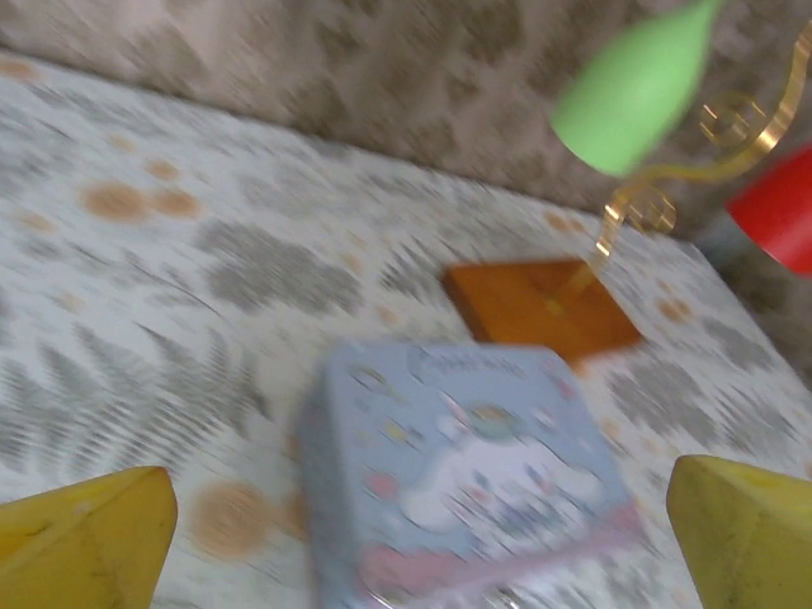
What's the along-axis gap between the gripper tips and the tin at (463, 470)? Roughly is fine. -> That'd be 12 cm.
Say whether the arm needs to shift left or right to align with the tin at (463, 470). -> The answer is right.
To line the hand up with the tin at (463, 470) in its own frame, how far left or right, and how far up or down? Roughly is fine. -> It's 2 cm to the right and 11 cm down.
